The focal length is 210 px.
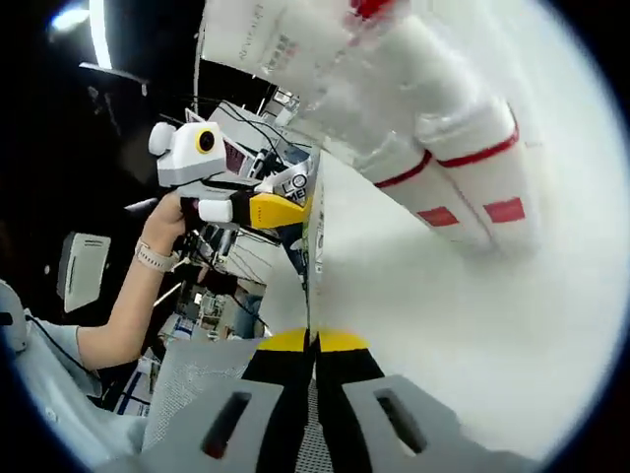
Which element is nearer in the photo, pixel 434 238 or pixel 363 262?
pixel 434 238

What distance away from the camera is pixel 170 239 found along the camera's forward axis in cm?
21.9

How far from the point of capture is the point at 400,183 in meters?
0.065

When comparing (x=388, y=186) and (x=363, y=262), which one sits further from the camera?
(x=363, y=262)

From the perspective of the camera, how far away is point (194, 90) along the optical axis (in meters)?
2.496

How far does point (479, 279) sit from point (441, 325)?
3.4cm

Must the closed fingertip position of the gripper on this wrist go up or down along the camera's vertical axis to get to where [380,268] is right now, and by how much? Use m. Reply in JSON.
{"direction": "up", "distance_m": 0.028}

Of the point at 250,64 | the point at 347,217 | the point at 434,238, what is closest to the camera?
the point at 250,64

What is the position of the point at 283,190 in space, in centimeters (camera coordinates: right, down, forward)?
(-2.4, -3.8, 17.0)

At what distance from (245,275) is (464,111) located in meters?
1.898

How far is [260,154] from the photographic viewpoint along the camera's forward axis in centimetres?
46.6

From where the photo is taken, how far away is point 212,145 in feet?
0.615

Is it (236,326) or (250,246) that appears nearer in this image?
(236,326)

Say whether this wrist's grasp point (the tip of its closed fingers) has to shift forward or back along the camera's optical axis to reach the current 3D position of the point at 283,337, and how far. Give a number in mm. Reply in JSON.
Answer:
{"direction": "back", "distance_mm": 36}

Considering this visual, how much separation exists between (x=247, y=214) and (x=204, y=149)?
0.093m

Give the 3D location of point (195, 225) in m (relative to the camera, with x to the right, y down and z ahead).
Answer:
(-0.141, -0.013, 0.222)

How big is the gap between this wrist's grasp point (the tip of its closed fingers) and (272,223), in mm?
89

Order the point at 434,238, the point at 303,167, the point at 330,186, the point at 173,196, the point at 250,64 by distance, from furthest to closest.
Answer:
the point at 330,186 > the point at 173,196 > the point at 303,167 > the point at 434,238 > the point at 250,64

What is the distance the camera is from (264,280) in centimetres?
180.9

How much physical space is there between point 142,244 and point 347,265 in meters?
0.256

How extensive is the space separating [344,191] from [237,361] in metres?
0.286

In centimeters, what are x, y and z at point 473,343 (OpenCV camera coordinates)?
(8.3, 5.5, 7.1)

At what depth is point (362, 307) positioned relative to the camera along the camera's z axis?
6.38 inches

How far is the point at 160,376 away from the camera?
0.164 metres

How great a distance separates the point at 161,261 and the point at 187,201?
110 millimetres

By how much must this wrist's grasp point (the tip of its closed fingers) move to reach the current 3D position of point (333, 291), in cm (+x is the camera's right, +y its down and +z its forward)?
(1.0, 0.2, 8.4)

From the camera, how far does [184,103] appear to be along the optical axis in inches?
100.70
